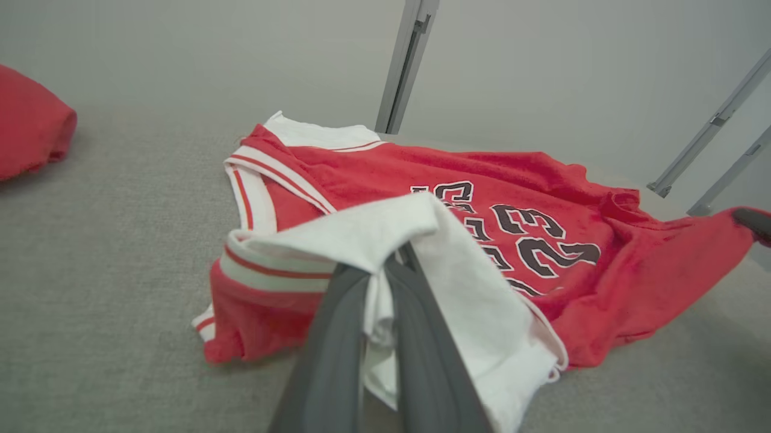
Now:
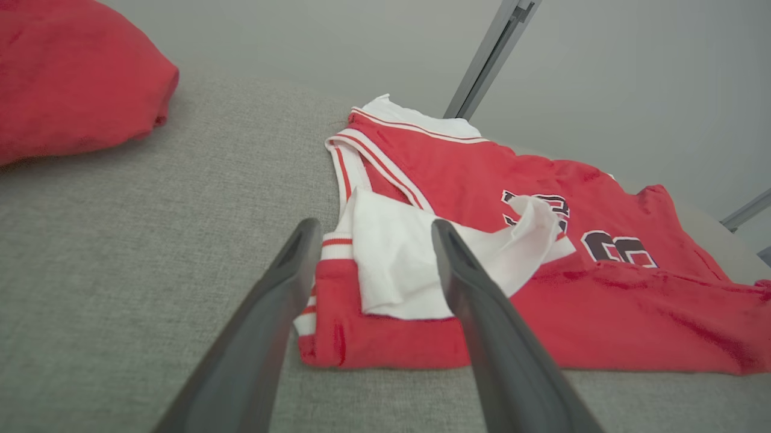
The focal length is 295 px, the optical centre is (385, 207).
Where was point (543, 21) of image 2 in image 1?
[443, 29]
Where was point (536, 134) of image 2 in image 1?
[465, 130]
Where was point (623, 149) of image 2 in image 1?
[548, 131]
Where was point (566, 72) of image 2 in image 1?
[476, 71]
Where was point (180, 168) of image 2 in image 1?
[73, 191]
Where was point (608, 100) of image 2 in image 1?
[521, 89]
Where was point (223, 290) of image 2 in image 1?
[99, 277]
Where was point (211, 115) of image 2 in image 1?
[110, 146]
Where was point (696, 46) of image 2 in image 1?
[585, 29]
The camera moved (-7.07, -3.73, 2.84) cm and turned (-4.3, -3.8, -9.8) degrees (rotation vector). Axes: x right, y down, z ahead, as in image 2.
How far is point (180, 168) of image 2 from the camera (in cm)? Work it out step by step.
Match in image 1: (73, 191)
Lens distortion: too large to triangulate
Depth by eye ≈ 17.2 cm
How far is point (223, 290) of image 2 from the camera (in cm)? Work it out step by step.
Match in image 1: (99, 277)
Lens distortion: too large to triangulate
Depth by eye ≈ 13.2 cm
